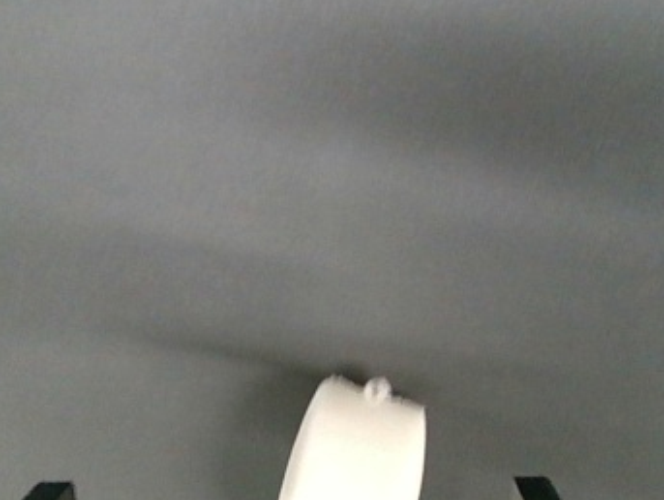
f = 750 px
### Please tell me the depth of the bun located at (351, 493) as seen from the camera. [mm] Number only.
200

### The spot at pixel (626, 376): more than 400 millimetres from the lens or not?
No

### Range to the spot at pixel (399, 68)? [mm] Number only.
182

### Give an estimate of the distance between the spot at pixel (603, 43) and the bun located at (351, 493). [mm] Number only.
130

